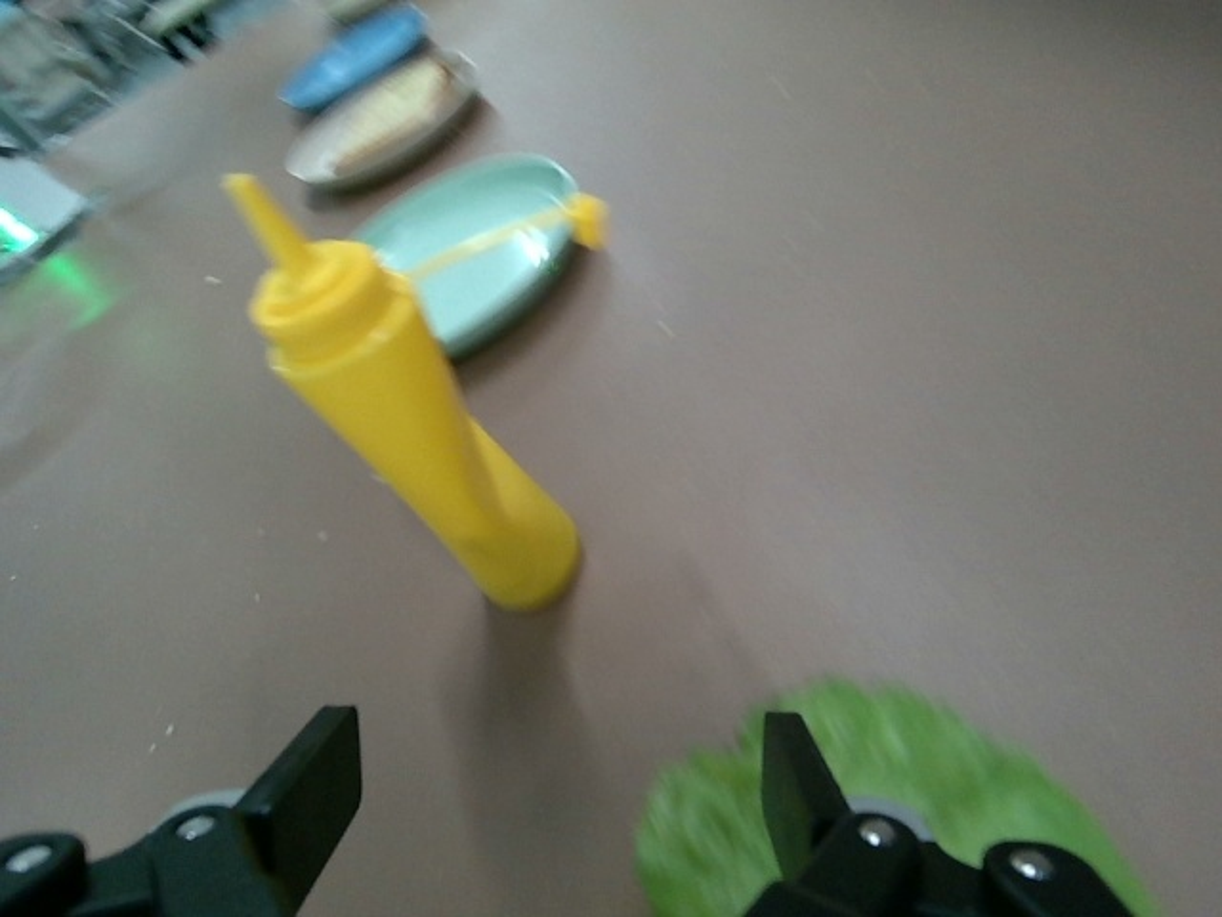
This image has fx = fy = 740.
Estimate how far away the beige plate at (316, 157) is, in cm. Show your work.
Actual span ~ 18.9 cm
Opposite edges: (302, 180), (475, 70)
Span in the image = sqrt((475 - 302)**2 + (180 - 70)**2) = 205 px
Distance from the camera = focal length * actual span / span in the image = 740 * 18.9 / 205 = 68.2 cm
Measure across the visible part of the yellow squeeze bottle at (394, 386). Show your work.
Actual span ~ 4.1 cm
Opposite edges: (341, 437), (438, 345)
Span in the image = sqrt((438 - 341)**2 + (437 - 345)**2) = 134 px
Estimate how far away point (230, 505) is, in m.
0.426
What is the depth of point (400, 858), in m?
0.249
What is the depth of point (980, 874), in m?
0.100
